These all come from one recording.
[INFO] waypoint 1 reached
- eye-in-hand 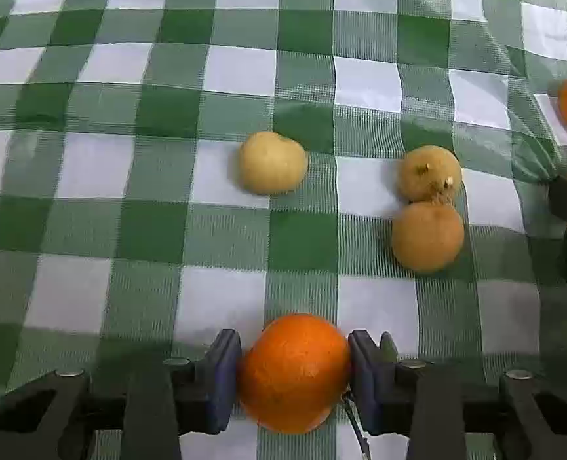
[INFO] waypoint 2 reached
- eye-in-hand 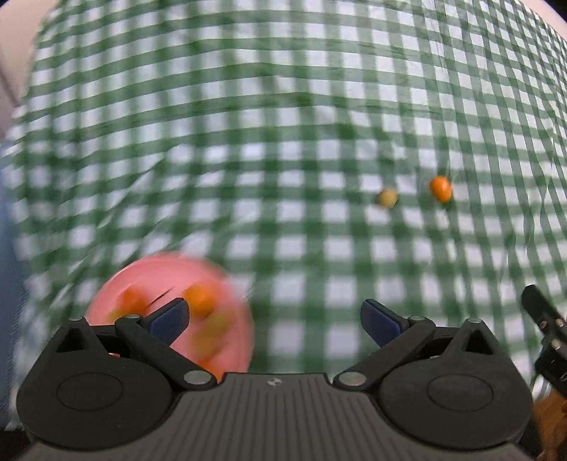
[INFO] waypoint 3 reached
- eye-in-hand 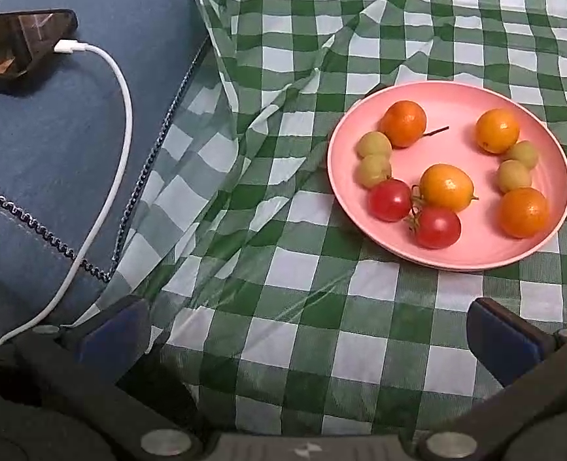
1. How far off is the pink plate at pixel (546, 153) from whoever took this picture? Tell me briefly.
Roughly 0.365 metres from the viewpoint.
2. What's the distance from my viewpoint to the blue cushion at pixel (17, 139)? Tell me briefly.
Close to 0.262 metres.
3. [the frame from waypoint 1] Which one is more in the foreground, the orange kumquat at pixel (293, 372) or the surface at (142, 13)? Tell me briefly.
the orange kumquat at pixel (293, 372)
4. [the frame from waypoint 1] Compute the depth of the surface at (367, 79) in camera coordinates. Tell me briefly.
That's 0.231 metres.
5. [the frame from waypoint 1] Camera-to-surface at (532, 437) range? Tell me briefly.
The camera is 0.066 metres from the surface at (532, 437).
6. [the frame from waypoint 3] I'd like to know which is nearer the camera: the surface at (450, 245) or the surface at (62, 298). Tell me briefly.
The surface at (62, 298) is nearer.
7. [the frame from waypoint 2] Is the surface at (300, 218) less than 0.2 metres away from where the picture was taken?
No
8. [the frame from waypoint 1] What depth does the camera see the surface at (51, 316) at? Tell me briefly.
Around 0.173 metres.
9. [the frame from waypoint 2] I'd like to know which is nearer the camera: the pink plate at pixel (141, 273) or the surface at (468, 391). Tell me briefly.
It's the surface at (468, 391).
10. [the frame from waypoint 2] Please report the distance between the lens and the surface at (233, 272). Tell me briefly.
It's roughly 0.317 metres from the lens.
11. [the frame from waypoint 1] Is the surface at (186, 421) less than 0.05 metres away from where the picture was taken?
No
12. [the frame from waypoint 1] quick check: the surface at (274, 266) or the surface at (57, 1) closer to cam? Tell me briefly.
The surface at (274, 266), I think.
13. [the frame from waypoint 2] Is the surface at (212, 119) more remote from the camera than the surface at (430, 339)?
Yes
